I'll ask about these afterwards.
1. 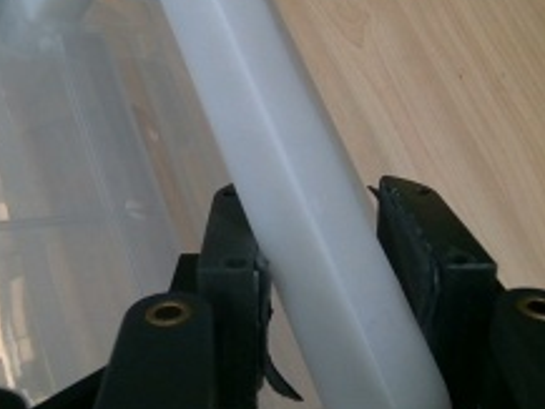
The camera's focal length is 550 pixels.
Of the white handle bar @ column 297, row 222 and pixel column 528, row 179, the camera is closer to the white handle bar @ column 297, row 222.
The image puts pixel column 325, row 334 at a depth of 3 inches.
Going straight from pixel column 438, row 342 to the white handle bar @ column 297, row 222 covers 1 inch.
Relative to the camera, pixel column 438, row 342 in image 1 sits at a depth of 3 inches.
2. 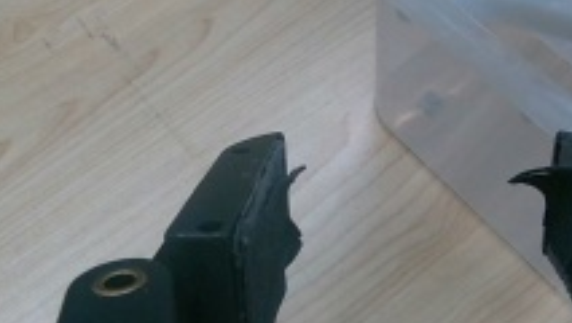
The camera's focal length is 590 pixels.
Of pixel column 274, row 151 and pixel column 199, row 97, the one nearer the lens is pixel column 274, row 151.
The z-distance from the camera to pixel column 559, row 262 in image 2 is 4 inches.
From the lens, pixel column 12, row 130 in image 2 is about 12 inches away.
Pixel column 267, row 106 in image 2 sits 12 inches from the camera.
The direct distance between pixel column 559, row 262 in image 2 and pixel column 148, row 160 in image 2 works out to 9 inches.
